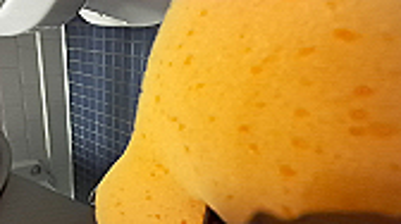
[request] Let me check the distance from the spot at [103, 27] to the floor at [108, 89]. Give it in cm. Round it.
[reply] 23cm.
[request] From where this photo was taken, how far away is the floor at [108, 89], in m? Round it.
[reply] 0.83m.
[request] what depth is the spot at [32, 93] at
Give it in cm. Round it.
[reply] 88cm.
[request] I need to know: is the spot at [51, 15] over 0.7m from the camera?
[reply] No.
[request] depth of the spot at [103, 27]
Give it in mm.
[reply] 777mm.
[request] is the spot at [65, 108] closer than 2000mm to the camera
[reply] Yes.
